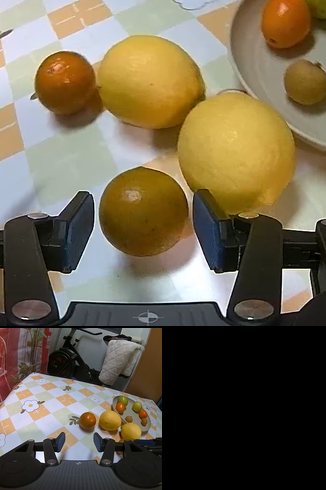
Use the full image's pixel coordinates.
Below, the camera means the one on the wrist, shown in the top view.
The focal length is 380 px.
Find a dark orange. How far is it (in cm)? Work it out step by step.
Position in the image: (143, 211)
Opposite edges: (102, 233), (183, 191)
Size in the image = sqrt((183 - 102)**2 + (233 - 191)**2) = 91 px
Actual size ~ 3.5 cm
Depth = focal length * actual size / size in the image = 380 * 3.5 / 91 = 14.6 cm
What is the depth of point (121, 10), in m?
0.344
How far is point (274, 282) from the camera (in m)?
0.064
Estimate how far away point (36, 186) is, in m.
0.236
